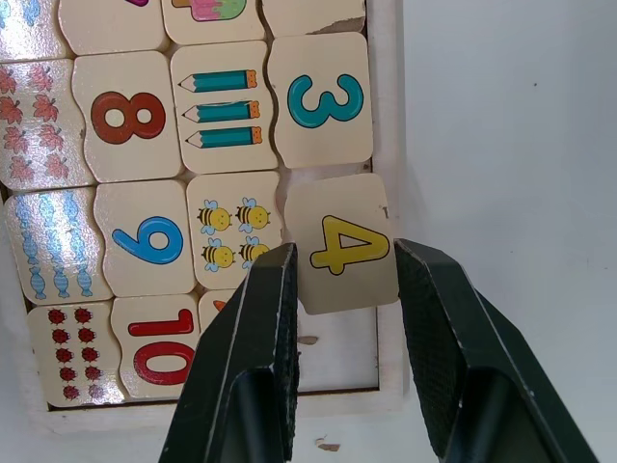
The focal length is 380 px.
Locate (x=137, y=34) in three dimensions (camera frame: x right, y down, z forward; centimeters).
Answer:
(-4.8, -5.5, 10.3)

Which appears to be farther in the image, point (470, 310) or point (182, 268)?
point (182, 268)

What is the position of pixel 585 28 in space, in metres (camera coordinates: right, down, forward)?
(0.077, -0.058, 0.106)

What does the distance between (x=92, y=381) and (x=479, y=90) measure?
0.15 meters

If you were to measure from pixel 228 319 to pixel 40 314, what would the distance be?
9.1 centimetres

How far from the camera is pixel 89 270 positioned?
4.66 inches

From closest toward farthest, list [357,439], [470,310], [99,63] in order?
[470,310], [99,63], [357,439]

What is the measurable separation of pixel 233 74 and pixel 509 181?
88 mm

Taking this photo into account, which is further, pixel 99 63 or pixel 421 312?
pixel 99 63

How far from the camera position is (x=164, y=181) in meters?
0.11

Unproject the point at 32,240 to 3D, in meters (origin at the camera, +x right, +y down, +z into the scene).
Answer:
(-0.087, 0.002, 0.116)

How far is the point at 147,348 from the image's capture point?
0.12 m

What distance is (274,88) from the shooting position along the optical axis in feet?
0.35

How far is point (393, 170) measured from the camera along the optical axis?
11.3cm

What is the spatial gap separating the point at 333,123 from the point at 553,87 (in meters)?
0.07

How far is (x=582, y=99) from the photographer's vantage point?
0.11 m

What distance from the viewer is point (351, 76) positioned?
106 millimetres

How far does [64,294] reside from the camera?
4.73 inches

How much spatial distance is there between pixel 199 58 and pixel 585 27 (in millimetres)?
109

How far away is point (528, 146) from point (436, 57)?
3.9 cm

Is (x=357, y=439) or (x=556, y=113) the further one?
(x=357, y=439)

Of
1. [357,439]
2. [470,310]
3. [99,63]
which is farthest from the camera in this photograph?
[357,439]

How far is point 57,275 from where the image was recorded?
4.67 inches
